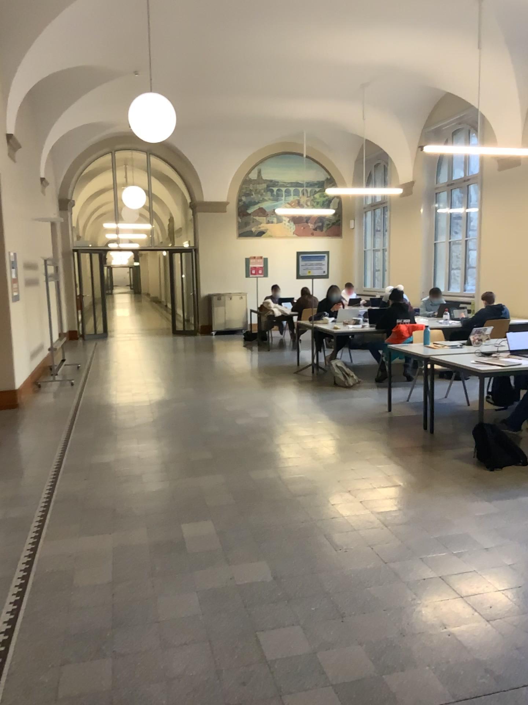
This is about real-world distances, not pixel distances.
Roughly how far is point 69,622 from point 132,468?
1996mm

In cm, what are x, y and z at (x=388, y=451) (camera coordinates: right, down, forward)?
(104, 89, 489)

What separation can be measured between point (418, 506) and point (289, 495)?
0.85m

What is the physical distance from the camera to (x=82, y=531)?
351 cm

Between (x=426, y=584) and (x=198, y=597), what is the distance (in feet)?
3.63

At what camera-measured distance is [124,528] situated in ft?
11.6

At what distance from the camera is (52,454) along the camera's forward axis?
4.87 m

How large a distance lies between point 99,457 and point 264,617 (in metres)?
2.60

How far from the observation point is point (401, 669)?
2266 millimetres

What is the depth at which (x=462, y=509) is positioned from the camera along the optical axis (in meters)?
3.73

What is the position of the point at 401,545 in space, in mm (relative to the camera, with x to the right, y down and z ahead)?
(771, 1114, 3266)

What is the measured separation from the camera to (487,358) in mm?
4828

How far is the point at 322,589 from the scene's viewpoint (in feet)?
9.26

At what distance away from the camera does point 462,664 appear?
2.30m

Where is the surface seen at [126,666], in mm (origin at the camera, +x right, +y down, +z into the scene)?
(-536, 1263, 2307)

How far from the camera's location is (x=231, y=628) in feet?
8.32
